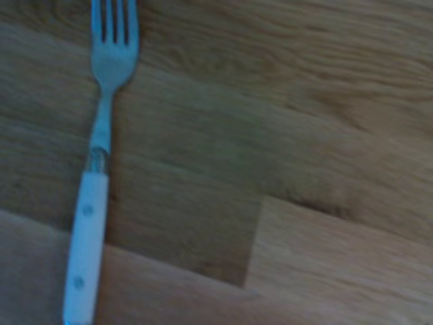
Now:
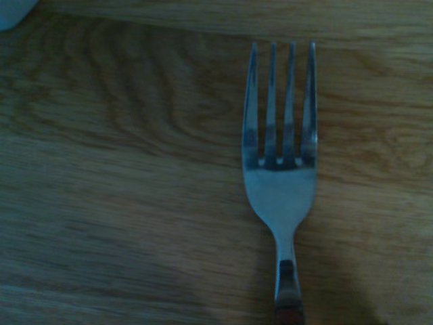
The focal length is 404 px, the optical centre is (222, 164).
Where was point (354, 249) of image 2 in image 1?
[153, 108]
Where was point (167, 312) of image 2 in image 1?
[29, 127]
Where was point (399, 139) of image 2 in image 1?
[195, 46]
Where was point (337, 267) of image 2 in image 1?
[140, 117]
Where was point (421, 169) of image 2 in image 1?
[204, 67]
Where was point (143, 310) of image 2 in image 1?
[14, 124]
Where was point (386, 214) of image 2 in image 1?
[177, 90]
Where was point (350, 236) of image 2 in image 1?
[152, 100]
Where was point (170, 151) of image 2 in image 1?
[49, 31]
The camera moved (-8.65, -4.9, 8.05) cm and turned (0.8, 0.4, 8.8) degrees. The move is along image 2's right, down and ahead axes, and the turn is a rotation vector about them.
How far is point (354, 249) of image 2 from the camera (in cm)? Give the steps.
Same point in image 1: (153, 108)
Lens distortion: small
With the camera's turn undone = (153, 108) rotated by (-0.8, -0.4, -8.8) degrees = (143, 125)
Shift in x = 143 − 354 = -211 px
Pixels from centre = 143 − 222 = -79 px
Depth = (focal length × move right − pixels from centre × move ahead) / shift = (404 × (-8.65) − (-79) × 8.05) / (-211) = (-3494.6 − (-635.95)) / (-211) = -2858.65 / (-211) = 13.5 cm
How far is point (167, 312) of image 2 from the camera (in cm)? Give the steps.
Same point in image 1: (29, 127)
Lens distortion: small
With the camera's turn undone = (29, 127) rotated by (-0.8, -0.4, -8.8) degrees = (23, 163)
Shift in y = 163 − 312 = -149 px
Pixels from centre = 163 − 164 = -1 px
Depth = (focal length × move down − pixels from centre × move ahead) / shift = (404 × (-4.9) − (-1) × 8.05) / (-149) = (-1979.6 − (-8.05)) / (-149) = -1971.55 / (-149) = 13.2 cm
